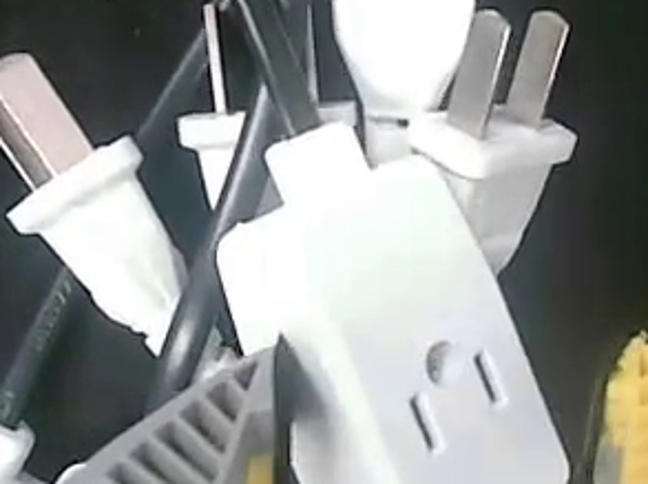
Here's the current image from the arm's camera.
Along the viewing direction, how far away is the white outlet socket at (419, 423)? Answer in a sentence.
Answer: The white outlet socket at (419, 423) sits about 4.6 inches away.
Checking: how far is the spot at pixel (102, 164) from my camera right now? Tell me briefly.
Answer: Estimated at 4.9 inches.
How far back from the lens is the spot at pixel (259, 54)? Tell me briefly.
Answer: About 5.0 inches.
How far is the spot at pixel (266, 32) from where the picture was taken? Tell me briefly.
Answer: Depth: 5.0 inches.
